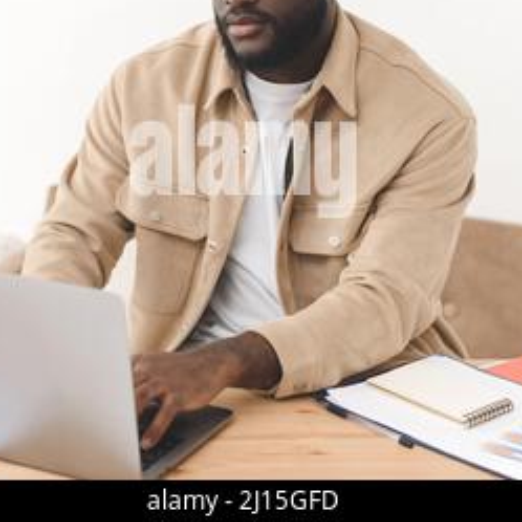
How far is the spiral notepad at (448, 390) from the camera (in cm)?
133.5
